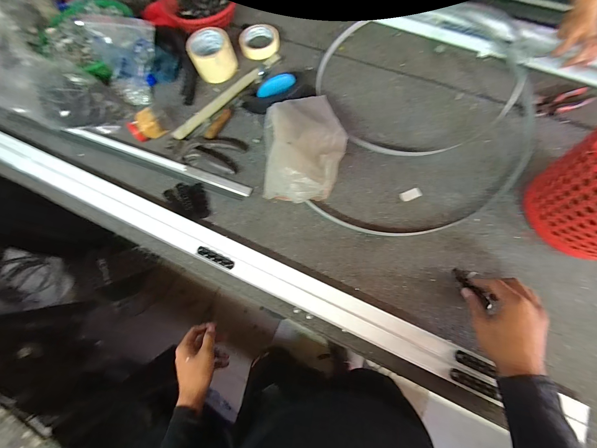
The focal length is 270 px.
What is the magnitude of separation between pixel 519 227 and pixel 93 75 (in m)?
1.019

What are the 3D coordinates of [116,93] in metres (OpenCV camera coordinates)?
(-0.455, -0.326, 0.662)

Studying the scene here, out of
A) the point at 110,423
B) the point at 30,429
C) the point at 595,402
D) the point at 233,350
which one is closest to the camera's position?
the point at 595,402

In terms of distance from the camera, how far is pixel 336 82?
0.656 metres

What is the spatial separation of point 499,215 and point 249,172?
528 millimetres

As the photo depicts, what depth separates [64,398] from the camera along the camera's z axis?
50.06 inches

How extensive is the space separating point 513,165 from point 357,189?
12.66 inches

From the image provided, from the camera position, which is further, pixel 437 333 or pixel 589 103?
pixel 589 103

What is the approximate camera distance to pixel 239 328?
161.1cm

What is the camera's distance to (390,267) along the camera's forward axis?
1.671 feet

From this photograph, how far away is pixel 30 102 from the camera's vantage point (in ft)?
1.832

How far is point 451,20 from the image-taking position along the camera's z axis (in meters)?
0.661

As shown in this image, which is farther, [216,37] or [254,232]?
[216,37]

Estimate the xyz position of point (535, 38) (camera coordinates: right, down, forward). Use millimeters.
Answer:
(522, -409, 584)

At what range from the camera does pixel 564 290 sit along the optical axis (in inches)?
19.44

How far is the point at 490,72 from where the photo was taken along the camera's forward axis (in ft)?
2.187

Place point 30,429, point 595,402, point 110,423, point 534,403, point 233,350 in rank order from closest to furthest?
1. point 534,403
2. point 595,402
3. point 30,429
4. point 110,423
5. point 233,350

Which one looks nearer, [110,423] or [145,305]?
[110,423]

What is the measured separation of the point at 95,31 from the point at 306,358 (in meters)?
1.581

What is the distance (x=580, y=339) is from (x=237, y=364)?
1.460 meters

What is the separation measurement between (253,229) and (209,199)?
119mm

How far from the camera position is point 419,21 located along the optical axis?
694 millimetres

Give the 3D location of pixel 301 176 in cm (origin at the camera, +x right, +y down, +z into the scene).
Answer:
(0.5, -7.6, 42.9)
